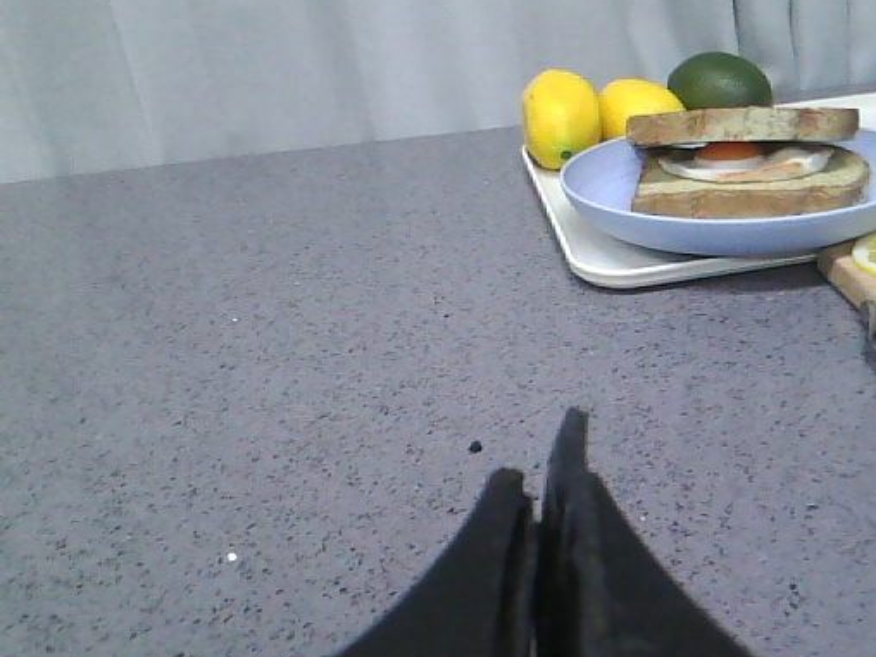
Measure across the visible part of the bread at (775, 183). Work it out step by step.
True span ≈ 13.7 cm
Endpoints: (636, 188), (869, 180)
Apparent span = √((869 − 636)² + (188 − 180)²) = 233 px
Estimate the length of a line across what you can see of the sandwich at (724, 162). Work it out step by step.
True span ≈ 14.1 cm
Endpoints: (644, 162), (868, 162)
Apparent span = 868 − 644 = 224 px
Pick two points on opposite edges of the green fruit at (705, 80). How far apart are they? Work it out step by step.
True span ≈ 7.6 cm
Endpoints: (668, 80), (768, 80)
Apparent span = 768 − 668 = 100 px
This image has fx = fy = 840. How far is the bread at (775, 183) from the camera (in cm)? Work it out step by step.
Distance = focal length × true span / apparent span = 840 × 13.7 / 233 = 49.4 cm
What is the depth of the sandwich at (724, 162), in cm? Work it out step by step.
Distance = focal length × true span / apparent span = 840 × 14.1 / 224 = 52.9 cm
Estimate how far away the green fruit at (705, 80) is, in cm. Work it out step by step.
Distance = focal length × true span / apparent span = 840 × 7.6 / 100 = 63.8 cm
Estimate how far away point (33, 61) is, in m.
0.684
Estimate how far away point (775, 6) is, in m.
0.756
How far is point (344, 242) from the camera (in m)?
0.574
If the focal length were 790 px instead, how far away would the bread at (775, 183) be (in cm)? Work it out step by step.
Distance = focal length × true span / apparent span = 790 × 13.7 / 233 = 46.5 cm
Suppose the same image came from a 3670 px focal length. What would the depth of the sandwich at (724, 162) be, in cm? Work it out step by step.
Distance = focal length × true span / apparent span = 3670 × 14.1 / 224 = 231.0 cm
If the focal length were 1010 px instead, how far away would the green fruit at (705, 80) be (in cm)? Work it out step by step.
Distance = focal length × true span / apparent span = 1010 × 7.6 / 100 = 76.8 cm
